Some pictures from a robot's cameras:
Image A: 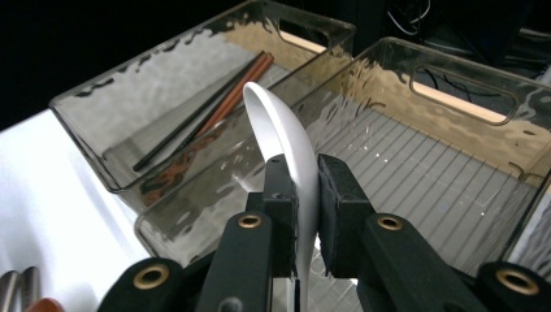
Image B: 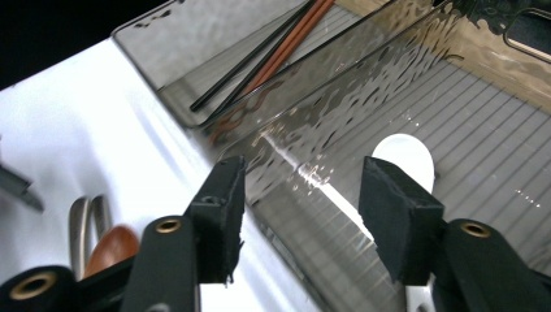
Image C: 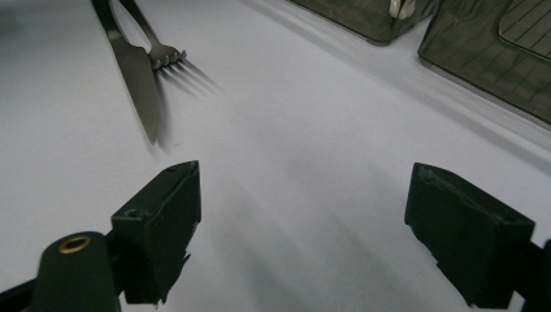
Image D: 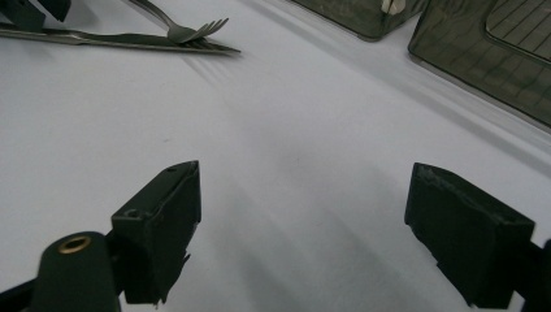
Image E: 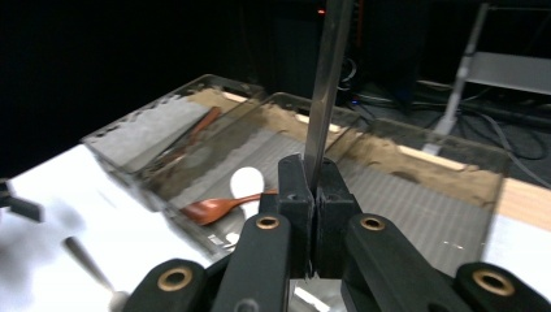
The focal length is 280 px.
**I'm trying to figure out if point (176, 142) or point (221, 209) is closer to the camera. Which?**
Point (221, 209).

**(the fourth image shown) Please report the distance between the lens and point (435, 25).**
6.4 inches.

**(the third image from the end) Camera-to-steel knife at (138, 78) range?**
7.1 inches.

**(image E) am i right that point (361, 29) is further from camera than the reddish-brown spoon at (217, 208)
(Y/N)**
Y.

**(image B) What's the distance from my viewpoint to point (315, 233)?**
8.1 inches.

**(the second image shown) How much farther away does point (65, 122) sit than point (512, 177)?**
4.0 inches.

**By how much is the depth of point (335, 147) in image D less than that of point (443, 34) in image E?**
62.4 inches.

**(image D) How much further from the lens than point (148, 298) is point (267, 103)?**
4.1 inches.

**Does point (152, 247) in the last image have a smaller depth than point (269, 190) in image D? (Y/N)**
N.

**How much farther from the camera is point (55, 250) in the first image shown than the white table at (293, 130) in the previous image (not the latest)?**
3.5 inches.

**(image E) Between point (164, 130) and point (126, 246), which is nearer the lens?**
Point (126, 246).

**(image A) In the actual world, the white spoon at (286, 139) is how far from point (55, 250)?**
10.3 inches.

